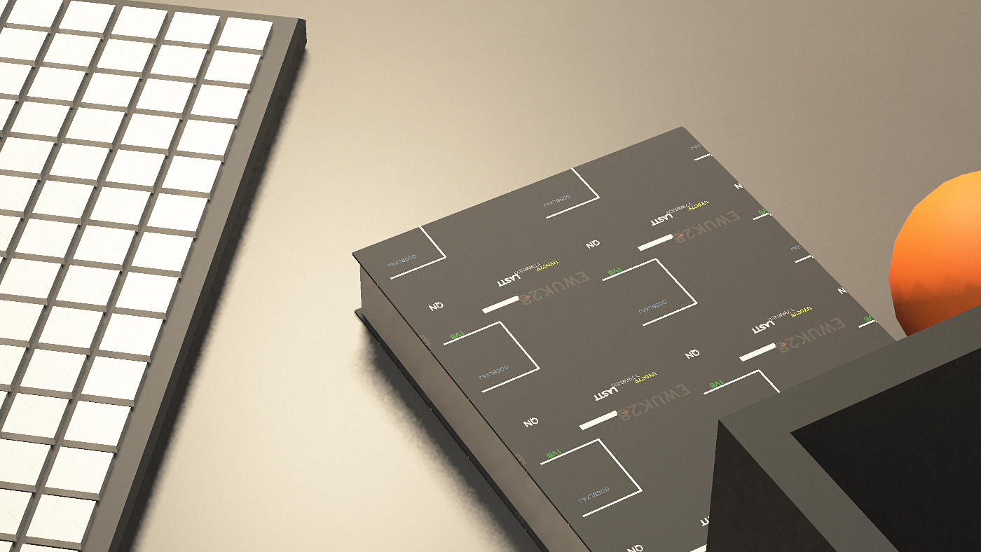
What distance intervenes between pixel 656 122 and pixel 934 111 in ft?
0.319

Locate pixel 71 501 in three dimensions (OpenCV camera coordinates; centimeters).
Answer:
(-12.0, 6.5, 73.8)

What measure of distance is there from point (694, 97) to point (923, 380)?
347 millimetres

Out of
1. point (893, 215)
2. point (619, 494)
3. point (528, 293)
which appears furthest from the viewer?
point (893, 215)

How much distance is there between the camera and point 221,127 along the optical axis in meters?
0.860

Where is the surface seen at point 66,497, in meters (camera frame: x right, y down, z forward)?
(-0.122, 0.064, 0.739)

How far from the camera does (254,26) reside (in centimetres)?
90.0

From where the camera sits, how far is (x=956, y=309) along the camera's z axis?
760mm

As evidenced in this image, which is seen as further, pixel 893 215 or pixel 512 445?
pixel 893 215

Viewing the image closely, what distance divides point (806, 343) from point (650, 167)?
92mm

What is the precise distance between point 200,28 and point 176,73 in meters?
0.026

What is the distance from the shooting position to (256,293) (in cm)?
82.6

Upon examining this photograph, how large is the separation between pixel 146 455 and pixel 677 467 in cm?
15.6

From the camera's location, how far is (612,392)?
0.758m

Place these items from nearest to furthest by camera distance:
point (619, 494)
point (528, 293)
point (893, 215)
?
point (619, 494) < point (528, 293) < point (893, 215)

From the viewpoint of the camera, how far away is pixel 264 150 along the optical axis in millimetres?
868

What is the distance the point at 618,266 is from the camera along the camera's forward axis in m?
0.798

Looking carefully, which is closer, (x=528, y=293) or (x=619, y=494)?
(x=619, y=494)

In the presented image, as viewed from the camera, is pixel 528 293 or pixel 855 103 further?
pixel 855 103

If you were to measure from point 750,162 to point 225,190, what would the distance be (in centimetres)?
17.8

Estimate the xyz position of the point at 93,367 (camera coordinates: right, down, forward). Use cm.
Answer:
(-12.0, 2.8, 77.7)

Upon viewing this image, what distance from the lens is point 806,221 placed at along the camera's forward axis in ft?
2.799

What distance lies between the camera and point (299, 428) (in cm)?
78.3
